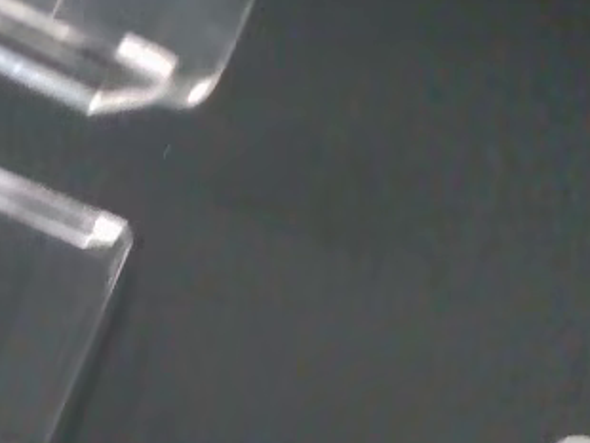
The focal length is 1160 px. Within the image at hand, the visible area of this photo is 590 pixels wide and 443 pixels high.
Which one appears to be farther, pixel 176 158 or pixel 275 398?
pixel 176 158

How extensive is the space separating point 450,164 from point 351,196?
0.123ft

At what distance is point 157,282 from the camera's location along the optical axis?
31.8cm

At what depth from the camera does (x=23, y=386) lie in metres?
0.288

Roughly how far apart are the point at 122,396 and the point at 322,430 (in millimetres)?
55

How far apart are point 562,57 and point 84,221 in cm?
18.2

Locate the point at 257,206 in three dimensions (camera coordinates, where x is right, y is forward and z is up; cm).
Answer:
(-1.1, 34.0, 0.4)

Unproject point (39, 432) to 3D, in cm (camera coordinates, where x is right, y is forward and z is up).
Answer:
(-6.4, 28.4, -5.3)

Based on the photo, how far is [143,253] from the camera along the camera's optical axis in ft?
1.050

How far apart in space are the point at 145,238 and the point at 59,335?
40mm

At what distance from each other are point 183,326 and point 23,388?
0.048m

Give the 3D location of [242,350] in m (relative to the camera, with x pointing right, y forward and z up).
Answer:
(-0.014, 0.316, -0.035)

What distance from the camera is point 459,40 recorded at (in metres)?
0.398

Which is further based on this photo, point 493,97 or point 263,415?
point 493,97

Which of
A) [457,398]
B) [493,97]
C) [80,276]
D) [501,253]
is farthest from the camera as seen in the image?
[493,97]

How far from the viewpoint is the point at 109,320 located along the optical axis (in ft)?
1.007

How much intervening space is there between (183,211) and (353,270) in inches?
2.06

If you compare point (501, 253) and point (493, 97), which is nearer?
point (501, 253)

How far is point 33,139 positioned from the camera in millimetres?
326

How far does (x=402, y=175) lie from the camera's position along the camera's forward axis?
1.192 feet

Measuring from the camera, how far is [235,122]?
0.352 m

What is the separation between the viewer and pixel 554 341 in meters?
0.353

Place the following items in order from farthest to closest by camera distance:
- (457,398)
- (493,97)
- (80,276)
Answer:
(493,97)
(457,398)
(80,276)
